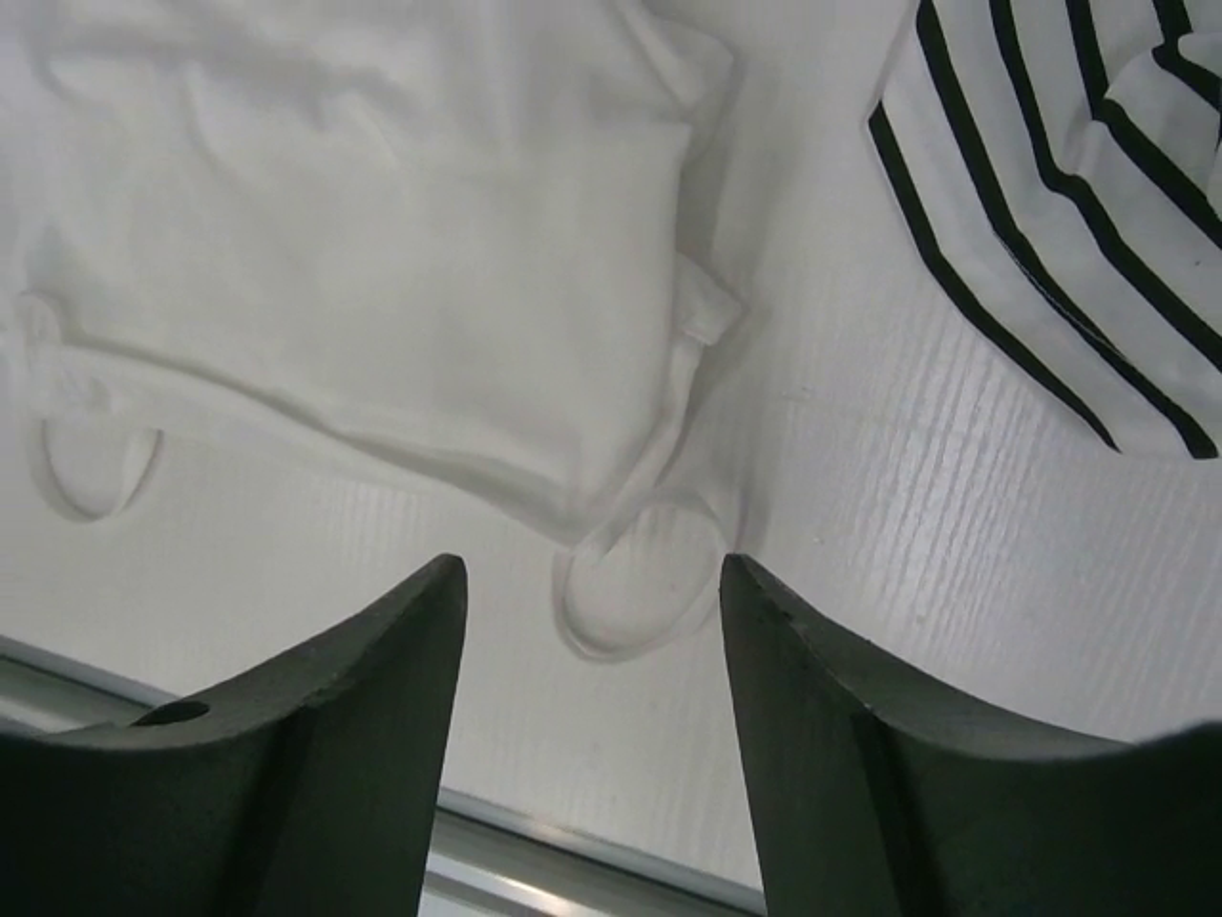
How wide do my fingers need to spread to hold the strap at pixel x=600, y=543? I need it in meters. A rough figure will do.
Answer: 0.07 meters
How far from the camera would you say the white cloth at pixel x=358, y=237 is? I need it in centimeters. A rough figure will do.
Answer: 24 centimeters
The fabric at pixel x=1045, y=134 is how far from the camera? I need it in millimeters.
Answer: 189 millimeters
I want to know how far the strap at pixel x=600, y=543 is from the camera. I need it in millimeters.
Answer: 248 millimeters
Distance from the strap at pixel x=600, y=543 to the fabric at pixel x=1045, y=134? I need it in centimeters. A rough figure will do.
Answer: 17 centimeters
